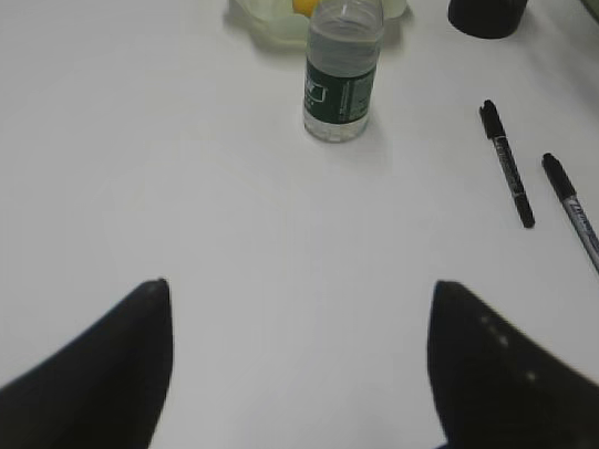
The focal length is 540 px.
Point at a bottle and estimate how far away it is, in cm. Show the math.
Position in the image: (347, 17)
Edge pixels: (309, 32), (381, 42)
Size in the image = √((381 − 309)² + (42 − 32)²) = 73 px
True size ≈ 5.5 cm
Distance from the camera = focal length × true size ÷ size in the image = 540 × 5.5 ÷ 73 = 40.7 cm
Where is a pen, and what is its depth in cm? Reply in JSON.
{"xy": [566, 192], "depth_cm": 44.9}
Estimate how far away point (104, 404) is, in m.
0.08
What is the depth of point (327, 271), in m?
0.40
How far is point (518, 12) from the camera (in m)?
0.59
